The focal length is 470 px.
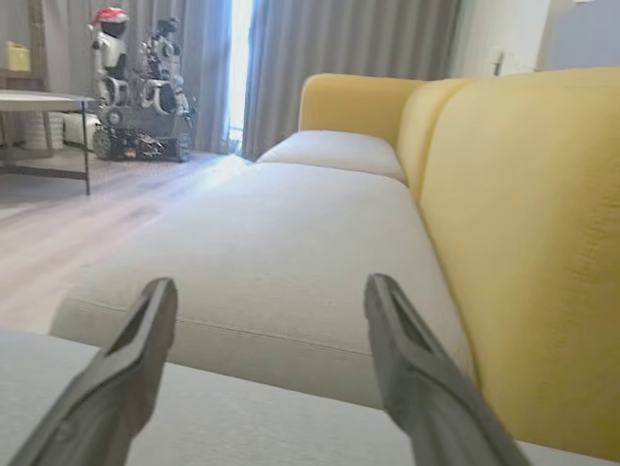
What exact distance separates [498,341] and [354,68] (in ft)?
10.822

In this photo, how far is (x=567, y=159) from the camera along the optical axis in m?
0.501

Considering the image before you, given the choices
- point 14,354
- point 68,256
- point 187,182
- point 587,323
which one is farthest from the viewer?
point 187,182

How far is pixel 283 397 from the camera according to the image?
41.0 cm

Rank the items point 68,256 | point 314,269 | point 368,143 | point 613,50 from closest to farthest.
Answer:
point 314,269, point 613,50, point 68,256, point 368,143

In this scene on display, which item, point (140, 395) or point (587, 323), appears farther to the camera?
point (587, 323)

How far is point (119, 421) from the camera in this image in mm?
72

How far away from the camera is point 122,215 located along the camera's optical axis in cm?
202.7

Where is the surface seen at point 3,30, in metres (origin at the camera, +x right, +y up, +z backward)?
(-2.056, 1.362, -2.972)

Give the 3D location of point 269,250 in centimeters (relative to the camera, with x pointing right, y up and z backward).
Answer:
(-6.5, -2.8, -73.4)

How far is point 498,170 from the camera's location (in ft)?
2.315

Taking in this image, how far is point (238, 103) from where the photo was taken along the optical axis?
374.8 cm

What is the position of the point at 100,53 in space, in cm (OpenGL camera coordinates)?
(-156.8, 134.0, -340.0)

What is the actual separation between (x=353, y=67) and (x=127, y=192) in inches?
79.39

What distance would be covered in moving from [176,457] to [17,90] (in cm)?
284.4

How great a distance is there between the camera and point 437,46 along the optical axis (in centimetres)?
348.0

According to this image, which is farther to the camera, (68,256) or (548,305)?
(68,256)

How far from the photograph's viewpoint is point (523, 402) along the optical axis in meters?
0.515

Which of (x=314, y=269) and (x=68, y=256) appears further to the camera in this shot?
(x=68, y=256)

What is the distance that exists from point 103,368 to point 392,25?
148.44 inches

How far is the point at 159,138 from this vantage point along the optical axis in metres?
3.321

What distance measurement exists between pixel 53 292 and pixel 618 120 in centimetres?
132.7

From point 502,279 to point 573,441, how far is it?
7.46 inches
